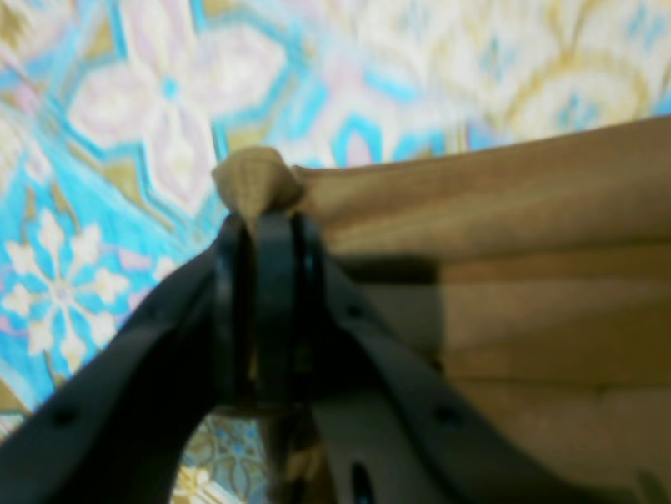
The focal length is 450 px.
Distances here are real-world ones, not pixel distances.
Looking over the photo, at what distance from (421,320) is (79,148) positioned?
0.452ft

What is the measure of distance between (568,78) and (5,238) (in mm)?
206

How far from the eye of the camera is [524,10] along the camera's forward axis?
14.0cm

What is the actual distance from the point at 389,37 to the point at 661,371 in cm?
12.0

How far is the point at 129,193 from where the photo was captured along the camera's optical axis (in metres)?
0.16

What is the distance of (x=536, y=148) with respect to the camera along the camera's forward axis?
135mm

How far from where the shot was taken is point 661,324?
129mm

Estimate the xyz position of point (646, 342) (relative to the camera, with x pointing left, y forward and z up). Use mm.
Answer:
(-80, 130, -24)

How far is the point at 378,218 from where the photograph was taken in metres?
0.14

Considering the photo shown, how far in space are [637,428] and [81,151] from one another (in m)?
0.20

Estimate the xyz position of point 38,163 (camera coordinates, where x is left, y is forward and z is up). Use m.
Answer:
(0.117, 0.164, 0.035)

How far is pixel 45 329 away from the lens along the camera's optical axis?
167 mm

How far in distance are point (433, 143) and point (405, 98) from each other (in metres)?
0.02

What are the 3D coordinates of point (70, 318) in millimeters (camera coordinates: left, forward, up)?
(106, 166, -26)

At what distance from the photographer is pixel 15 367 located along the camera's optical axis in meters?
0.17

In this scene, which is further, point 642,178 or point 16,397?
point 16,397

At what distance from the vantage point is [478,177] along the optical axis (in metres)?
0.13

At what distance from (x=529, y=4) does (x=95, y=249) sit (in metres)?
0.16

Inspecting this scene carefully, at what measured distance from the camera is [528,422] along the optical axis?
0.435 ft
